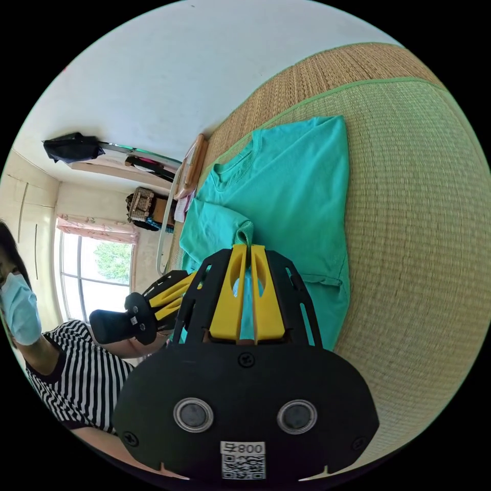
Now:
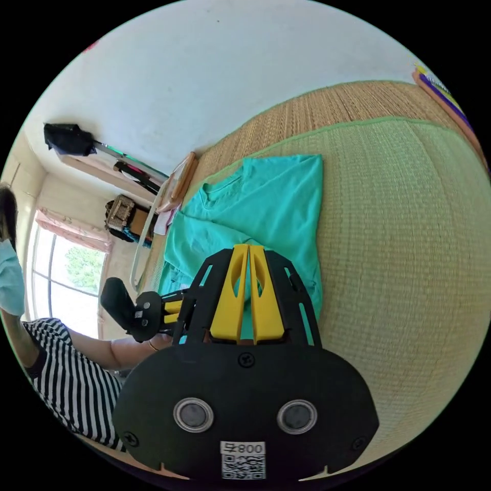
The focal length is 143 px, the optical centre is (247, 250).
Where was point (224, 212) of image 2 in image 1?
[237, 193]
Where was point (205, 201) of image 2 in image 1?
[217, 183]
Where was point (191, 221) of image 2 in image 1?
[205, 206]
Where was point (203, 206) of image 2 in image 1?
[216, 189]
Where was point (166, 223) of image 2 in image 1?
[184, 210]
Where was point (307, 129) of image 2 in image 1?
[321, 90]
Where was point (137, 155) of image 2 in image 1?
[146, 147]
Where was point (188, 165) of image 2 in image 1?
[198, 148]
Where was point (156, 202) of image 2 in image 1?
[173, 189]
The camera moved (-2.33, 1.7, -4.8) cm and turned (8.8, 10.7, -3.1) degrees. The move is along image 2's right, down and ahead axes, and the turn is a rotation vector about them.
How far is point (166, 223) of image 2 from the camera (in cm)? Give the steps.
In image 1: (184, 210)
Lens distortion: too large to triangulate
Depth ~ 84.9 cm
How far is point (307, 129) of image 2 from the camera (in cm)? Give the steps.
In image 1: (321, 90)
Lens distortion: too large to triangulate
Depth ~ 31.9 cm
